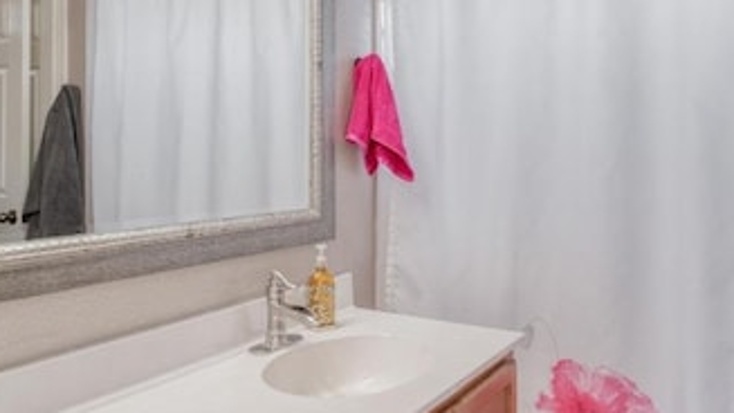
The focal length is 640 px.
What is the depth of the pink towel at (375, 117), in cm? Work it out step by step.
Opposite edges: (369, 53), (402, 180)
Real size: about 38.7 cm
Size in the image = sqrt((402 - 369)^2 + (180 - 53)^2) = 131 px
Depth = focal length * real size / size in the image = 640 * 38.7 / 131 = 189.1 cm
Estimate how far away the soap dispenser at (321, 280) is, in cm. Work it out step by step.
Opposite edges: (319, 243), (322, 328)
Real size: about 22.0 cm
Size in the image = sqrt((322 - 319)^2 + (328 - 243)^2) = 85 px
Depth = focal length * real size / size in the image = 640 * 22.0 / 85 = 165.6 cm
